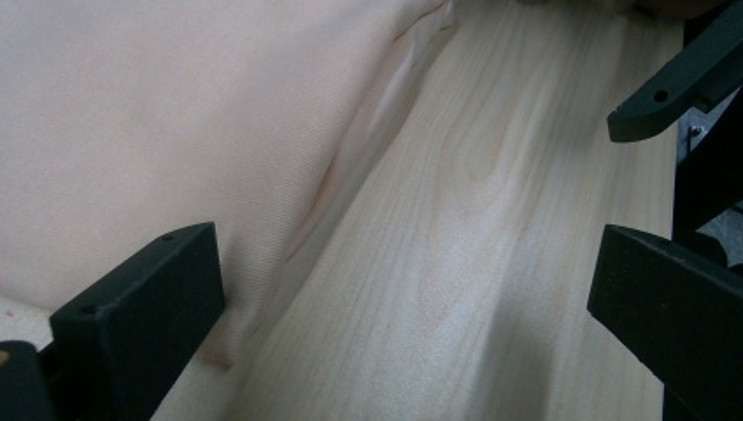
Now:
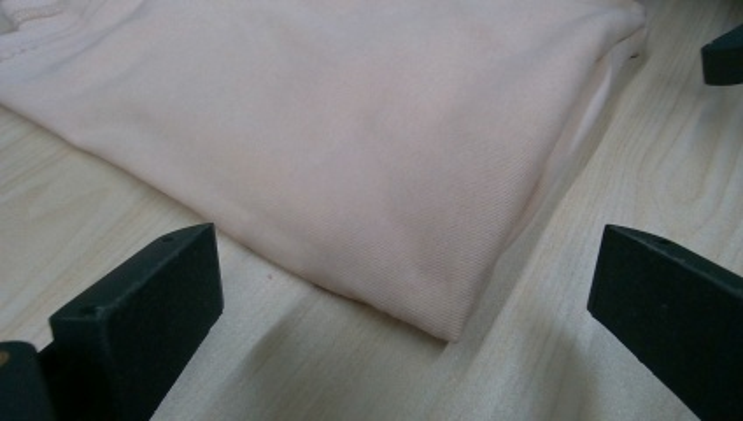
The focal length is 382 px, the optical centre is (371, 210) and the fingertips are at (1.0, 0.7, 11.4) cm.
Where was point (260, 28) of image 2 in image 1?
out of view
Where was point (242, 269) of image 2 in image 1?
out of view
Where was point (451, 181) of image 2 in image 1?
[228, 186]
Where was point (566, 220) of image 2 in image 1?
[369, 205]
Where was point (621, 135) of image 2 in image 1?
[429, 111]
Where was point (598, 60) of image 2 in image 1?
[398, 36]
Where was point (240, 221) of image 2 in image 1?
out of view
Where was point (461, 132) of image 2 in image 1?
[243, 124]
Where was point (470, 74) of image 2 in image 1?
[260, 49]
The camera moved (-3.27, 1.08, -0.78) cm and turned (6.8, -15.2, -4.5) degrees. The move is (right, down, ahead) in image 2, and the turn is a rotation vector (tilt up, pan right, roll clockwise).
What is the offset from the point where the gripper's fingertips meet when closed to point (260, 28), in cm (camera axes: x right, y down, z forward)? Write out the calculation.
Match in image 1: out of view, so can't triangulate
Depth ~ 18.5 cm
Right of the camera ~ -5.5 cm
Down from the camera ~ -8.9 cm
From the fingertips = (right, down, depth) - fingertips = (-5.5, -8.9, 18.5) - (1.0, 0.7, 11.4) = (-6.5, -9.6, 7.1) cm
Between the fingers? no
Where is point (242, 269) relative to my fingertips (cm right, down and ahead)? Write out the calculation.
Match in image 1: out of view, so can't triangulate
Depth ~ 11.9 cm
Right of the camera = (x - centre x) * depth / focal length = (242 - 371) * 11.9 / 382 = -4.0 cm
Down from the camera = (y - centre y) * depth / focal length = (269 - 210) * 11.9 / 382 = 1.8 cm
From the fingertips = (right, down, depth) - fingertips = (-4.0, 1.8, 11.9) - (1.0, 0.7, 11.4) = (-5.0, 1.1, 0.5) cm
Between the fingers? maybe
